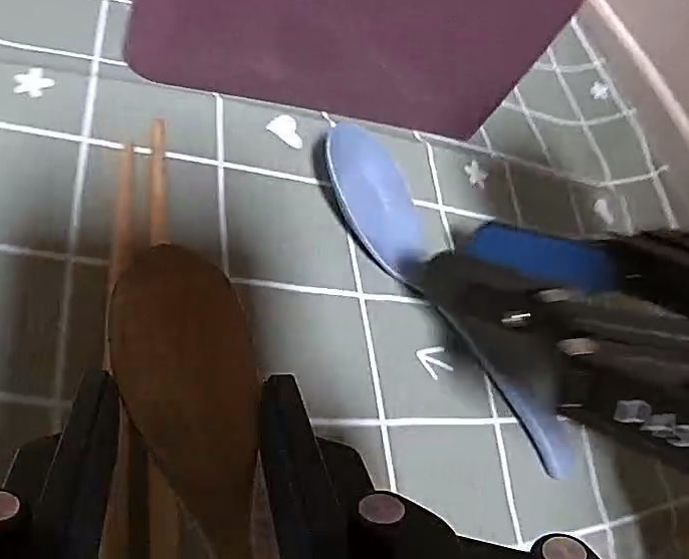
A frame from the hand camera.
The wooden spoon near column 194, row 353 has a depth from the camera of 12 cm.
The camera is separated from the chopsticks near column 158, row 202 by 20 cm.
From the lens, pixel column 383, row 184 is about 23 cm away.
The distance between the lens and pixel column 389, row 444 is 19 cm.
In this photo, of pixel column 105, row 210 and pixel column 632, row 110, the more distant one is pixel column 632, row 110.
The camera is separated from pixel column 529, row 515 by 20 cm.
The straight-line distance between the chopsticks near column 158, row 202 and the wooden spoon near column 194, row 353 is 9 cm.
